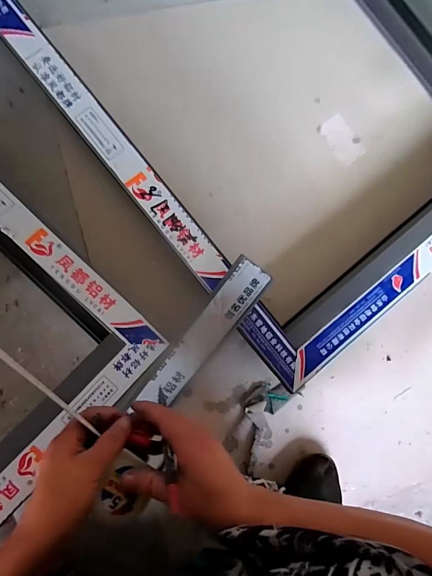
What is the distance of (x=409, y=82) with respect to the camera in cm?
61.1

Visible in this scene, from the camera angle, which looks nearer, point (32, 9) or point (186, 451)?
point (186, 451)

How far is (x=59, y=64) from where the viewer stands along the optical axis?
442 mm

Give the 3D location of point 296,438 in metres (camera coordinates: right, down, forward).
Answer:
(0.122, 0.235, 0.501)

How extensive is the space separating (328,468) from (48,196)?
571 millimetres

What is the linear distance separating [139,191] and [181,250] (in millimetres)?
92

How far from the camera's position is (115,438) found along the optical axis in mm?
300

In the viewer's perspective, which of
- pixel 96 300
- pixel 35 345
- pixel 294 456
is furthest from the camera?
pixel 294 456

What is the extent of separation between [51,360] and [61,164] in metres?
0.29

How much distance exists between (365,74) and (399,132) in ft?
0.35

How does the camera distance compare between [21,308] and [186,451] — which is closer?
[186,451]

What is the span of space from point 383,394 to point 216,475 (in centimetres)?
36.0

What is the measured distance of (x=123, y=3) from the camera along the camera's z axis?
567mm

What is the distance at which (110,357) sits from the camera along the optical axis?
39.6cm

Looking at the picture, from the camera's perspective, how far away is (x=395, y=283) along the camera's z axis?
47.8 centimetres

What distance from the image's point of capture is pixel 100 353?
0.39 metres

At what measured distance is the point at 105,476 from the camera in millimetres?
292

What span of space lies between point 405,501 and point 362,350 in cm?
24.7

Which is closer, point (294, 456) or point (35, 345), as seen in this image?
point (35, 345)

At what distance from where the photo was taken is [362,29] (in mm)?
596

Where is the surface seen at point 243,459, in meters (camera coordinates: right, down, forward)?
(0.039, 0.258, 0.476)

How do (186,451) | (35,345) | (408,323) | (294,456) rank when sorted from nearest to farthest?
(186,451) → (35,345) → (294,456) → (408,323)

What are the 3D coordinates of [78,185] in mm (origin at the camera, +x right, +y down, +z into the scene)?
(-205, -148, 495)
